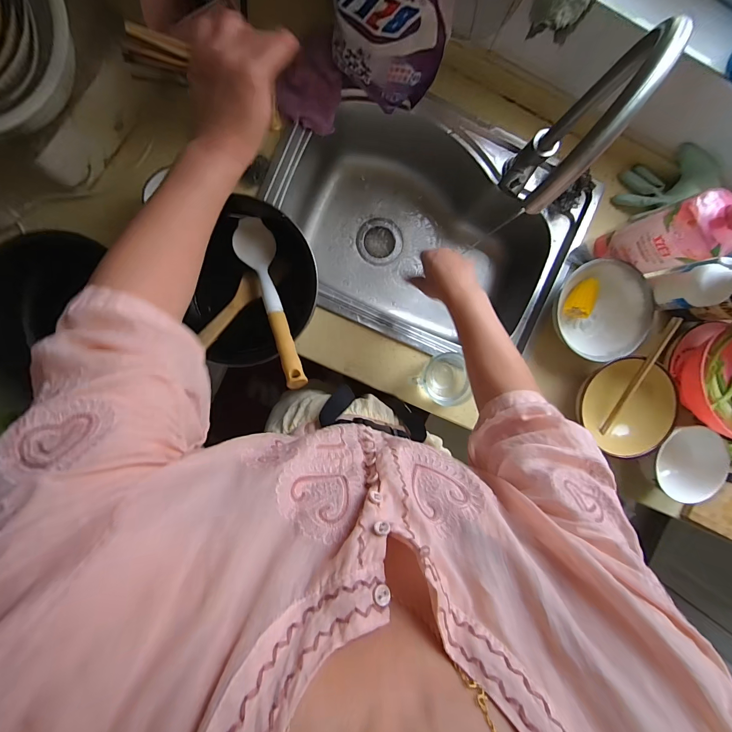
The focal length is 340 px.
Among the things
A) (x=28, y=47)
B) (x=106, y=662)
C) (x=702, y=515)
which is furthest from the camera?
(x=702, y=515)

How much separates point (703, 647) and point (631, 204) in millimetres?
677

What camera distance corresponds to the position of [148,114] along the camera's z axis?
0.575 meters

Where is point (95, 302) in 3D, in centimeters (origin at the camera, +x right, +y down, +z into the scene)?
(-21.4, -5.1, 26.7)

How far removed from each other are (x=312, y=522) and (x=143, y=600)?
0.099 m

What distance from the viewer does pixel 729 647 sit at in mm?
1150

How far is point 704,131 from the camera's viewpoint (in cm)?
53.4

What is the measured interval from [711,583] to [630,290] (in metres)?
1.243

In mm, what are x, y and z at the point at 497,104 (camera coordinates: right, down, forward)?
(250, -497, 640)

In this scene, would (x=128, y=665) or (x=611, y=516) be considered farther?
(x=611, y=516)

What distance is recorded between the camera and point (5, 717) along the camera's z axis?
120mm

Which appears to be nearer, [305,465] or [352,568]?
[352,568]

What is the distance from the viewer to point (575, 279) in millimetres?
620

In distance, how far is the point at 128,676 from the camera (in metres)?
0.143

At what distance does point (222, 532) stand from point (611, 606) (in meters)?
0.241

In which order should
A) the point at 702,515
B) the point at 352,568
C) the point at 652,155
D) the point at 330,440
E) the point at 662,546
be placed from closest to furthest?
the point at 352,568
the point at 330,440
the point at 652,155
the point at 702,515
the point at 662,546

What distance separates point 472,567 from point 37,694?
223mm

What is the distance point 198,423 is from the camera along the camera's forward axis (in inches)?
12.60

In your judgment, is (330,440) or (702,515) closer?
(330,440)

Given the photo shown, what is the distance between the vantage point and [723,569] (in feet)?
3.546

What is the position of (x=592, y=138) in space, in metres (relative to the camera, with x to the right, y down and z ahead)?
(0.205, -0.205, 0.305)

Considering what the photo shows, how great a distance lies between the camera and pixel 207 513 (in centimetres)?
20.6

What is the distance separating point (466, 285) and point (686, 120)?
485 millimetres
